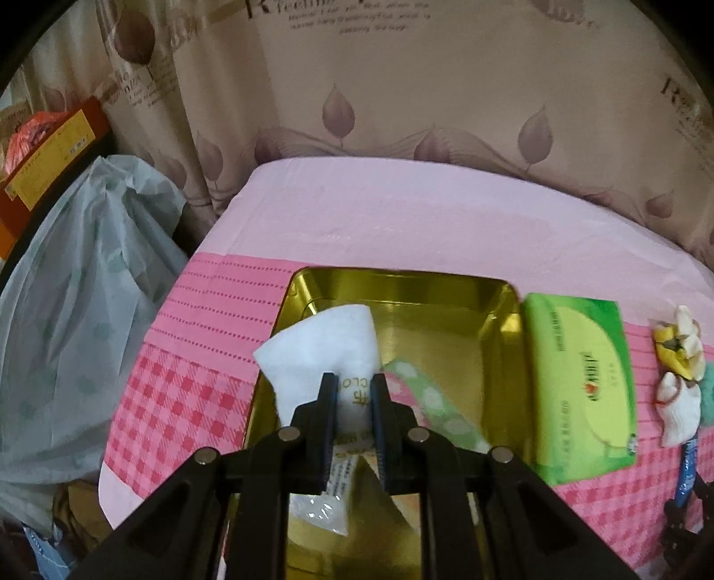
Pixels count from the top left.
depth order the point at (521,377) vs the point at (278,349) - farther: point at (521,377)
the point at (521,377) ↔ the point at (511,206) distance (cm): 23
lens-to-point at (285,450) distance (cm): 7
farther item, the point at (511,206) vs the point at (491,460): point at (511,206)
